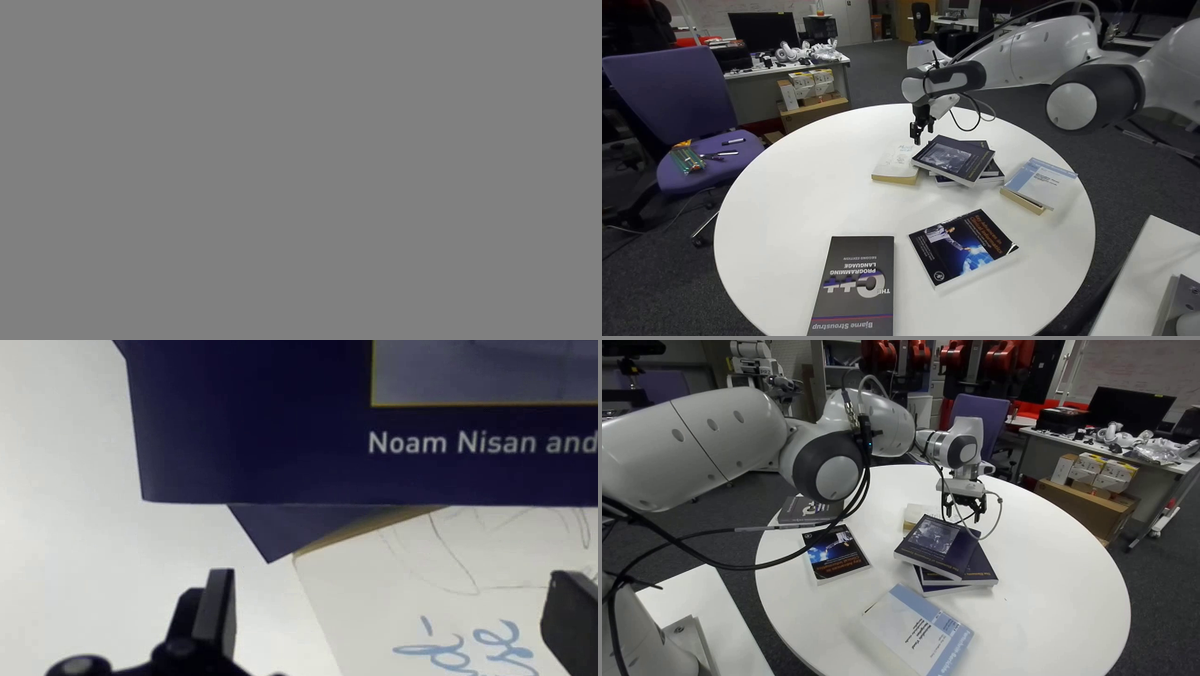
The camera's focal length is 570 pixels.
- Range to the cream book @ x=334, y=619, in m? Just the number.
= 0.209
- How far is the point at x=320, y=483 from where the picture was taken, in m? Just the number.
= 0.156
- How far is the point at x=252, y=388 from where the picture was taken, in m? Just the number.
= 0.150
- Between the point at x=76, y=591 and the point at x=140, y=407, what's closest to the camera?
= point at x=140, y=407
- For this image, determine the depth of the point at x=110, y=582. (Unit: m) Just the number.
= 0.233
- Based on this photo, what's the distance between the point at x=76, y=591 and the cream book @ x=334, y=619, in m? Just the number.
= 0.110
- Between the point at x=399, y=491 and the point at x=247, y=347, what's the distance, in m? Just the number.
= 0.056
